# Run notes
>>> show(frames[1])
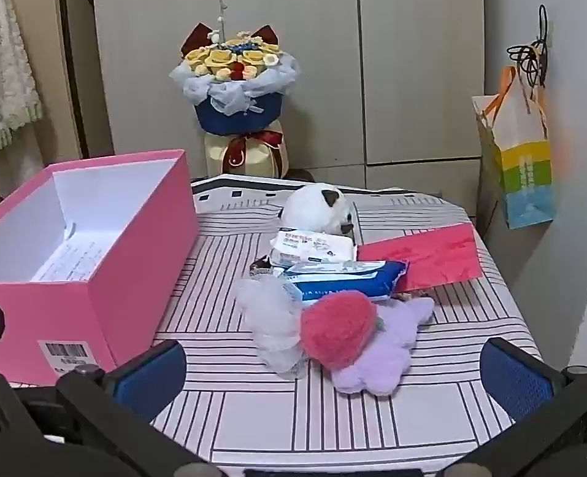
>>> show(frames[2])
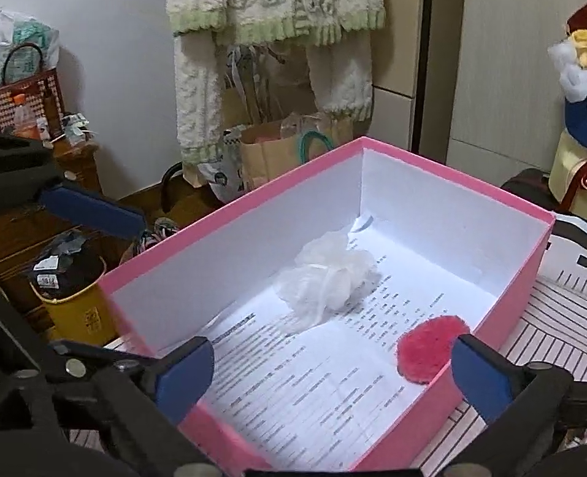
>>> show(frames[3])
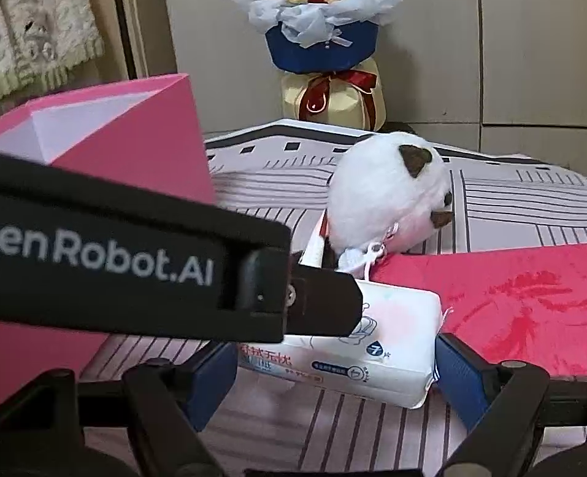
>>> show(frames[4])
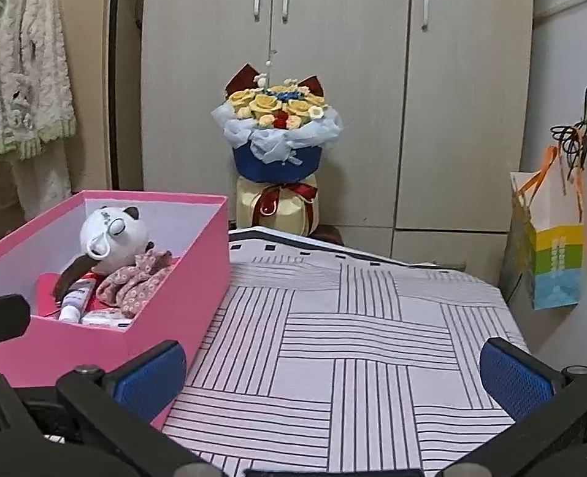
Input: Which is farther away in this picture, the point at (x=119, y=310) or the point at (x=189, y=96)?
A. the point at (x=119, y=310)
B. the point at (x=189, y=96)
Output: B.
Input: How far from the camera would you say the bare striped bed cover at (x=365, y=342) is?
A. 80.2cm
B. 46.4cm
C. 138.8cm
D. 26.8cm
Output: B.
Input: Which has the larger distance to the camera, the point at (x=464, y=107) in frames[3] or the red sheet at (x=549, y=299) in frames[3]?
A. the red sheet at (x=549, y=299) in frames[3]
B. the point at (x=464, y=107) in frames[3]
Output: B.
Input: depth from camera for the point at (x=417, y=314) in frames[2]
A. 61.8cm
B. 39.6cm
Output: B.
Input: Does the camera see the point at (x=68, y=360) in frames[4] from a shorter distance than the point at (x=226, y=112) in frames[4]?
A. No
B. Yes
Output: B.
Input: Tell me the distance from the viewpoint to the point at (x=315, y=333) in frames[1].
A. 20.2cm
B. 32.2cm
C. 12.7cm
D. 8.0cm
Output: B.
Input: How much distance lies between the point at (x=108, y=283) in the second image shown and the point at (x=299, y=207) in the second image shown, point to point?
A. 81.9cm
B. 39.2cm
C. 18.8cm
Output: C.
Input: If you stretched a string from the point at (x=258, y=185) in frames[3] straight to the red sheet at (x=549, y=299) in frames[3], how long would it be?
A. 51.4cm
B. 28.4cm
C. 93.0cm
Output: B.
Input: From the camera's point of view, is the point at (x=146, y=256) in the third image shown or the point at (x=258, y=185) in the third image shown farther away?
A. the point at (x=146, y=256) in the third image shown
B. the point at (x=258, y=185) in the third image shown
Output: B.
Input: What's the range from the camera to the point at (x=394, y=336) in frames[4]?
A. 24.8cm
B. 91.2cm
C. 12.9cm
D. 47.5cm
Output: D.
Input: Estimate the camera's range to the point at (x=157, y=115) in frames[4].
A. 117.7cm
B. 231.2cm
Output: A.
